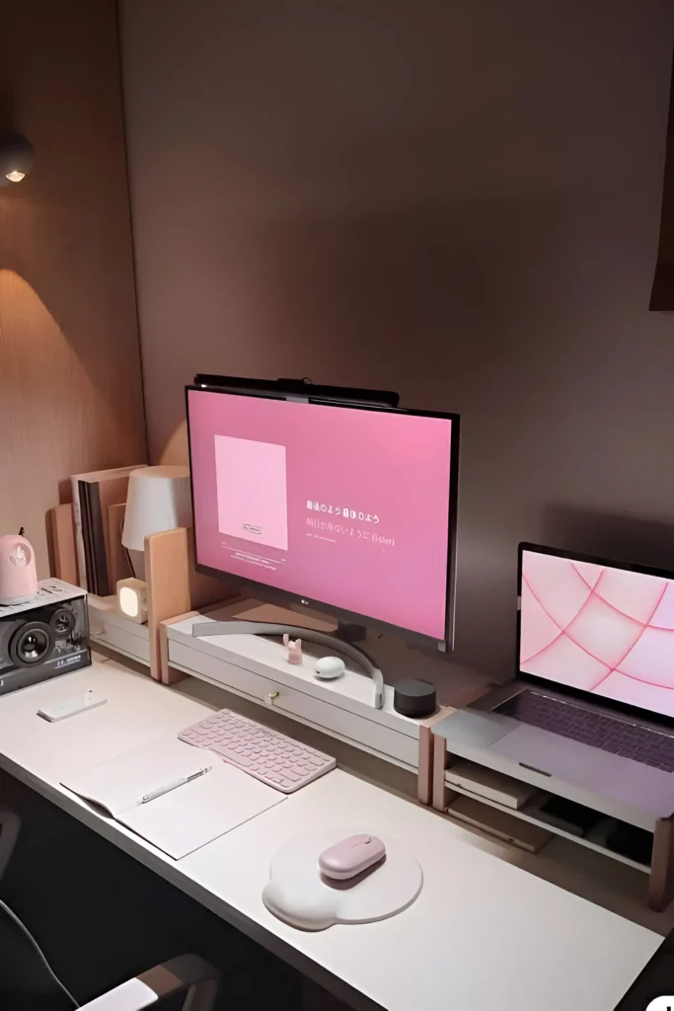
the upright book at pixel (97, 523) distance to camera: 263.2 cm
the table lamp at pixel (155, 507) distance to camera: 248.7 cm
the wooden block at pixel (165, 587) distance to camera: 241.3 cm
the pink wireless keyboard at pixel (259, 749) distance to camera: 215.2 cm
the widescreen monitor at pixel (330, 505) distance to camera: 219.5 cm
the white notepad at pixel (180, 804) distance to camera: 202.0 cm
